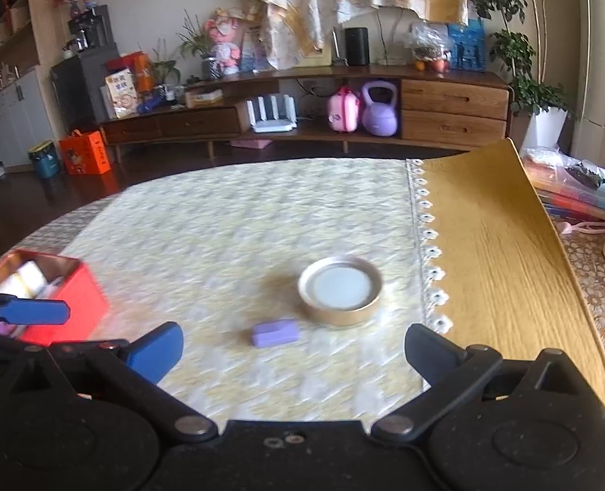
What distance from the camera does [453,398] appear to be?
0.064 meters

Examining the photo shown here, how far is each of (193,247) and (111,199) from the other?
292mm

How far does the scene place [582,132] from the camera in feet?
3.732

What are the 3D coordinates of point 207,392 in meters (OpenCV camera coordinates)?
(-0.075, 0.117, 0.251)

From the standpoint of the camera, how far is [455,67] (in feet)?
4.707

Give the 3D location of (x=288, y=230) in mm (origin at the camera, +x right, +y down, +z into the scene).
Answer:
(-17, -18, 423)

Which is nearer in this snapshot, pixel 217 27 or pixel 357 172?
pixel 357 172

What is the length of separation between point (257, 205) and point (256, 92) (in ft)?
4.905

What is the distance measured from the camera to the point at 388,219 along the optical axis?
0.422 meters

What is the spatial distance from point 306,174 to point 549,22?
1.508 meters

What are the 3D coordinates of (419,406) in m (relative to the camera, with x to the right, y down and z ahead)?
(0.024, 0.033, 0.062)

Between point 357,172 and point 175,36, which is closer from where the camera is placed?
point 357,172

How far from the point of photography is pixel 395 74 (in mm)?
1374

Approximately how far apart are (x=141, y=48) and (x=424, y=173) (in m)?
2.317

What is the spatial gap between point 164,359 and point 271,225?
1.110ft

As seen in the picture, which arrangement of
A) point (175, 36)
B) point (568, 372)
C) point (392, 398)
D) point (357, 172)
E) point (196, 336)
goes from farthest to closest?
1. point (175, 36)
2. point (357, 172)
3. point (196, 336)
4. point (392, 398)
5. point (568, 372)

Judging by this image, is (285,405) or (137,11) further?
(137,11)

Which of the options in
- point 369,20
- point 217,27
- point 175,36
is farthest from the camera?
point 175,36

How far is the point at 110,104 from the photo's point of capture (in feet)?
6.361

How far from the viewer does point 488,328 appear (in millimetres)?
269

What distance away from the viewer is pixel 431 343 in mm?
102

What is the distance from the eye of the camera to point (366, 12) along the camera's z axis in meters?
1.411

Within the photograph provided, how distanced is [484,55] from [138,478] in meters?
1.896
